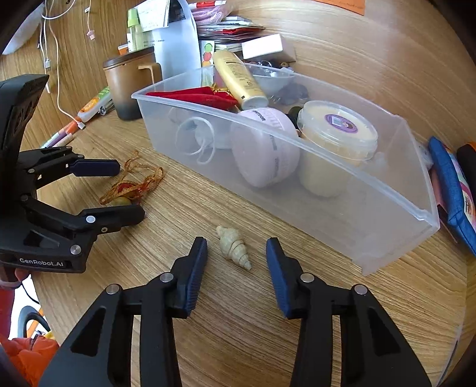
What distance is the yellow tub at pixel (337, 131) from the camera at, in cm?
Close to 11.0 centimetres.
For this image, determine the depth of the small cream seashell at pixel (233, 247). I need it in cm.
The small cream seashell at pixel (233, 247) sits about 11.6 centimetres away.
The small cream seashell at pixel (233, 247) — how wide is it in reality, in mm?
17 millimetres
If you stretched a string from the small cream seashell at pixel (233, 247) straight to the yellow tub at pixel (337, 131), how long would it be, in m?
Roughly 0.108 metres in a straight line.
